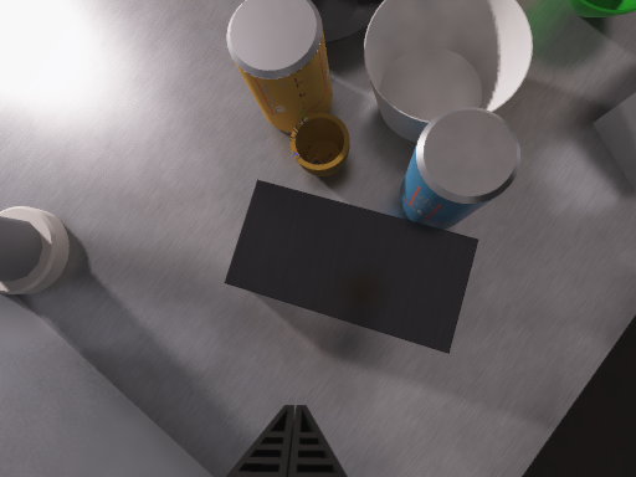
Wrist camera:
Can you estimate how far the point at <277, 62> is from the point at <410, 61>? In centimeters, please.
17
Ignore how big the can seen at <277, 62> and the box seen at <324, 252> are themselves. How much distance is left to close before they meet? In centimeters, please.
6
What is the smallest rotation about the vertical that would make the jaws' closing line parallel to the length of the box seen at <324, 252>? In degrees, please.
16
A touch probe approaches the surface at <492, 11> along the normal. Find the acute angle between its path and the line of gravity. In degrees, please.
80
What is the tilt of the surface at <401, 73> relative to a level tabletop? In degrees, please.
0
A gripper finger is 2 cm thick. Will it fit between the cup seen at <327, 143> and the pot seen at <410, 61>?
yes
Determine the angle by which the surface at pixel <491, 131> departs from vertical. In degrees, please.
90
